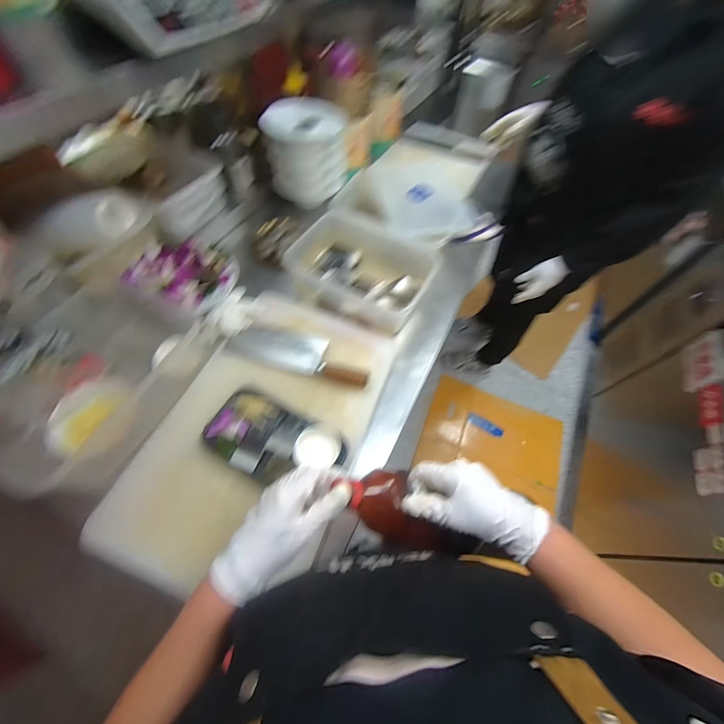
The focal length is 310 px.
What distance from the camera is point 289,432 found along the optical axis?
1.750 feet

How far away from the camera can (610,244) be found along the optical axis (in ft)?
2.437

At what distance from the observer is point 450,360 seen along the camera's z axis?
1537mm

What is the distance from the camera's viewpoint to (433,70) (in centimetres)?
112.0

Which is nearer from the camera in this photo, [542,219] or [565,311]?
[542,219]

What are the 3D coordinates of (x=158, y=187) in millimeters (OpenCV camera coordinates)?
(-535, -458, 816)

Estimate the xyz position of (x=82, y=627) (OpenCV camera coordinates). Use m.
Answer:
(-0.814, 0.774, 0.905)

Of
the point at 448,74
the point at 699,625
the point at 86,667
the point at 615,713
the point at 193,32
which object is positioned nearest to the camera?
the point at 615,713

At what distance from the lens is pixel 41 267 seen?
19.16 inches

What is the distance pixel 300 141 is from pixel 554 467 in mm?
1532

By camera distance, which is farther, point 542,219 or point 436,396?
point 436,396

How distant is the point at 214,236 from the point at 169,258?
160 millimetres

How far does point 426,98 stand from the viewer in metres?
1.165

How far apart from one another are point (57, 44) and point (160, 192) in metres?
0.369

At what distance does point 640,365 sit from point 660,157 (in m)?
0.930

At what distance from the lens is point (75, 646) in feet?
2.889

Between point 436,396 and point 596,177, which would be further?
point 436,396

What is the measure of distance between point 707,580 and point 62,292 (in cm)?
138.9

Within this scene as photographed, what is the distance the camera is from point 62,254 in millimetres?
523

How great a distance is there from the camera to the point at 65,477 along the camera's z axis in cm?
43.1

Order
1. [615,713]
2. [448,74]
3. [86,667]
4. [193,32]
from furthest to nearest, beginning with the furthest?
[448,74] > [86,667] > [193,32] > [615,713]

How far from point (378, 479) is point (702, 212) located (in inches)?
67.83

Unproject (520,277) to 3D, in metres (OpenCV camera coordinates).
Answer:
(0.462, -0.246, 0.908)
